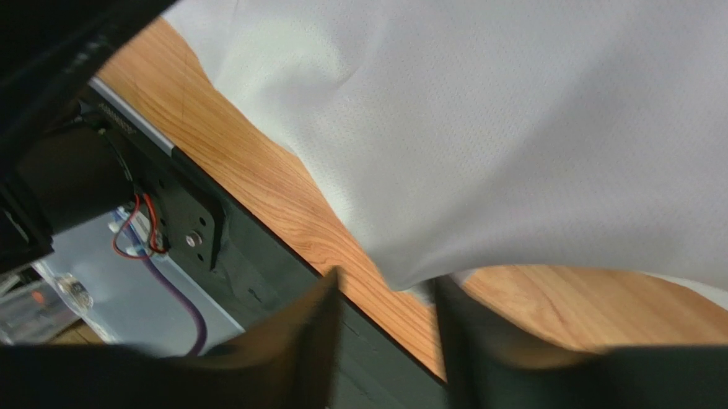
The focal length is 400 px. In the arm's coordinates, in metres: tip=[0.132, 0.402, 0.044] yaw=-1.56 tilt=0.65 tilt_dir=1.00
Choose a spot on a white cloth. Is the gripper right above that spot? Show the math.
White cloth: at (516, 132)
Where the gripper would land: (395, 262)
Gap right in the picture: about 0.034 m
Gap up in the picture: about 0.052 m
Picture right, in the arm's axes = (cos(yaw), sin(yaw)) = (cos(-1.56), sin(-1.56)) = (0.011, -1.000)
Picture up, in the arm's axes = (-sin(yaw), cos(yaw)) = (1.000, 0.011)
Move = gap right * picture right + gap up * picture up = 0.034 * (0.011, -1.000) + 0.052 * (1.000, 0.011) = (0.052, -0.033) m
Goal = tip + move = (0.132, 0.402) + (0.052, -0.033) = (0.184, 0.369) m
Distance to move = sqrt(0.052^2 + (-0.033)^2) = 0.062 m
Lined up (within 0.02 m)? 0.062 >= 0.02, so no
